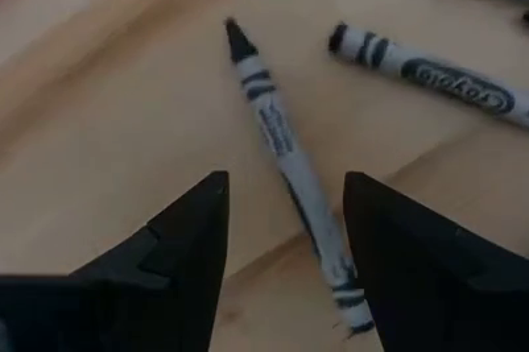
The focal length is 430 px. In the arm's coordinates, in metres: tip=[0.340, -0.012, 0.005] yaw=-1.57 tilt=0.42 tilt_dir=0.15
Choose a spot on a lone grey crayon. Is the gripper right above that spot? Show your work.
Lone grey crayon: at (286, 146)
Going straight down, the gripper lands at: (289, 190)
Gap right in the image ≈ -0.001 m
Gap up in the image ≈ 0.011 m
Image right, in the arm's axes = (cos(yaw), sin(yaw)) = (cos(-1.57), sin(-1.57)) = (0.001, -1.000)
Image up, in the arm's axes = (-sin(yaw), cos(yaw)) = (1.000, 0.001)
Move = gap right · image right + gap up · image up = -0.001 · (0.001, -1.000) + 0.011 · (1.000, 0.001) = (0.011, 0.001) m
Goal = tip + move = (0.340, -0.012) + (0.011, 0.001) = (0.351, -0.011) m
Distance to move = √(0.011² + 0.001²) = 0.011 m
Lined up (within 0.02 m)? 0.011 < 0.02, so yes
